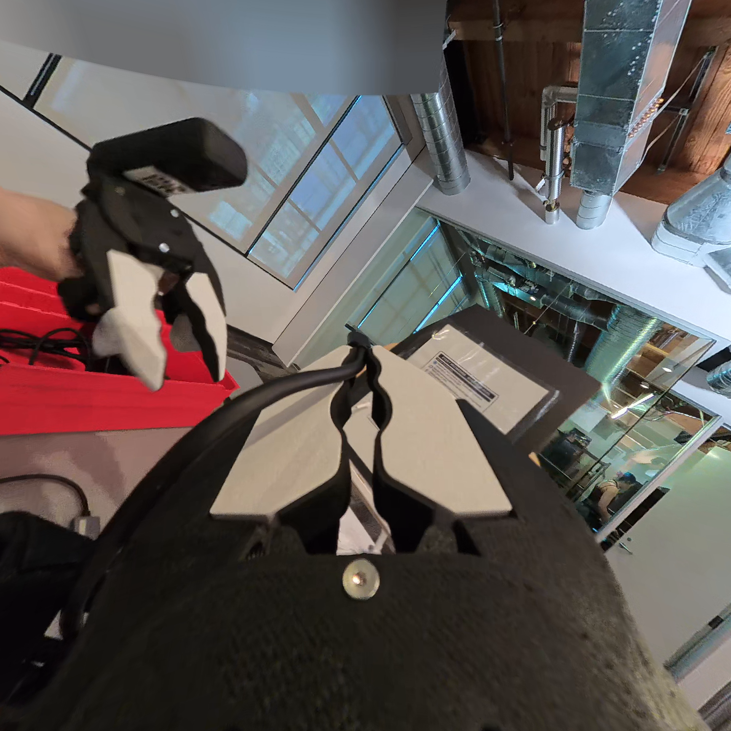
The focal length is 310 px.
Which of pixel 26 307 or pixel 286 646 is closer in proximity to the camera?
pixel 286 646

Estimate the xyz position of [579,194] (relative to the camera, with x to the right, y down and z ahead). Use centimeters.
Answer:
(188.8, -150.9, 270.4)

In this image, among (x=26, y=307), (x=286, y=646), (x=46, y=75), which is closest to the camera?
(x=286, y=646)

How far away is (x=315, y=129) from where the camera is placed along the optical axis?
2789 mm

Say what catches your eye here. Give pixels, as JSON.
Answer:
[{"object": "black cable", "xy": [276, 391]}]

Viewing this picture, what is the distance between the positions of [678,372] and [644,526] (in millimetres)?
1939

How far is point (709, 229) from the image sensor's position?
1.887m

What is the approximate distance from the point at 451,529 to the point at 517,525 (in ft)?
0.044

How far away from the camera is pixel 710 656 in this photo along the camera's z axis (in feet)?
8.276

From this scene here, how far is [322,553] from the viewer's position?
426 mm

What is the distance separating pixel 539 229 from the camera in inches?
108.86

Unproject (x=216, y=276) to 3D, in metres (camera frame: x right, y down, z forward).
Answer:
(-0.134, -0.080, 0.275)

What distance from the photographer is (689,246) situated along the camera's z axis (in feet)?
6.787

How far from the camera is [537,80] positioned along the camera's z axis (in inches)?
100.49

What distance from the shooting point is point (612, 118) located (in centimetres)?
168.5

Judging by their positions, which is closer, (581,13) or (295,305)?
(581,13)

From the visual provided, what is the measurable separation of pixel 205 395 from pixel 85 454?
0.503 feet

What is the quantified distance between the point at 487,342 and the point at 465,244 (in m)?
4.574
